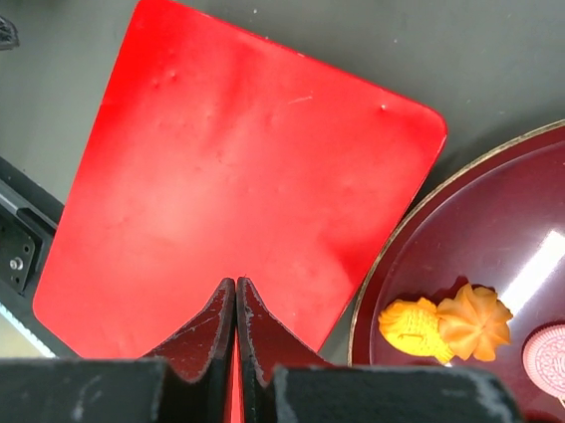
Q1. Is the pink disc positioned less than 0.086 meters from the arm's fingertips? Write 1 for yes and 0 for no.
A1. 0

